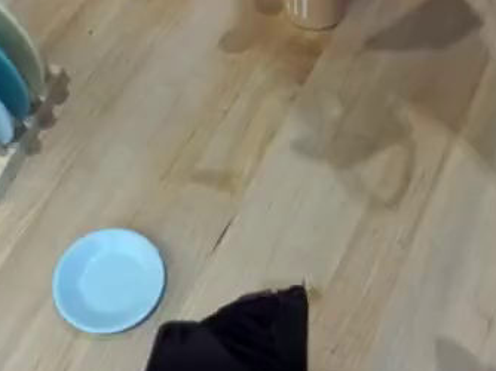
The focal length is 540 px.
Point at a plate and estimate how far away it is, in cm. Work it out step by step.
Position in the image: (110, 269)
Opposite edges: (54, 281), (164, 281)
Span in the image = 164 - 54 = 110 px
Physical span ~ 7.8 cm
Depth = focal length * physical span / span in the image = 540 * 7.8 / 110 = 38.3 cm
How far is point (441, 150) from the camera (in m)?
0.446
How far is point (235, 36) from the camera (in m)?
0.479
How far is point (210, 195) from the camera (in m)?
0.427
